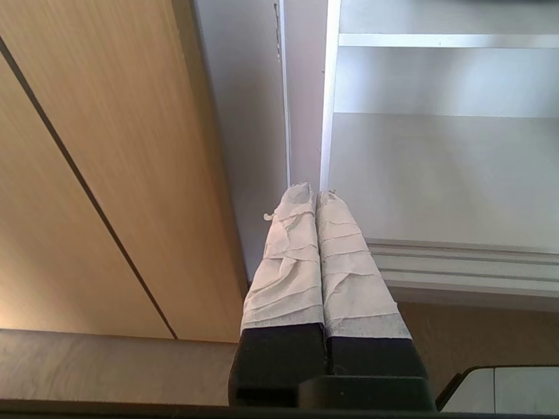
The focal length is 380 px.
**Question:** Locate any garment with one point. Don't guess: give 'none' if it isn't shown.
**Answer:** none

**Question:** Find the distance between the tan wooden door @ (x=48, y=163) and the camera. Don't guess: give 'none' if it isn't shown.
**Answer:** 0.650 metres.

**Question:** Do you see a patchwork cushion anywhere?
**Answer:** Nope.

